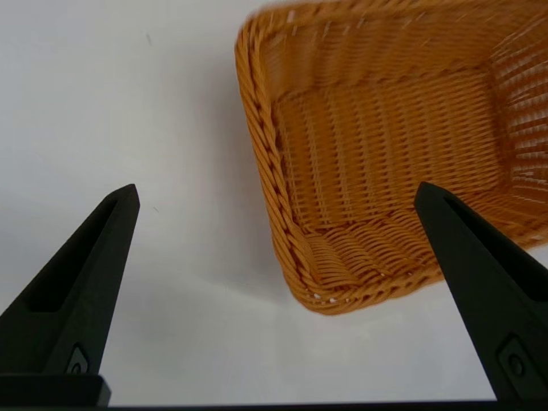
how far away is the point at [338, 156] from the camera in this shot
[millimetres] 316 mm
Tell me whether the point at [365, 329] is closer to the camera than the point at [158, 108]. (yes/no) no
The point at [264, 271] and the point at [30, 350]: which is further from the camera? the point at [264, 271]
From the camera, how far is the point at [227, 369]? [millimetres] 298 mm
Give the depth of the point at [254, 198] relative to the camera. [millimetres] 307 mm
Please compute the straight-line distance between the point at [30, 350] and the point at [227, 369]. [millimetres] 258 mm
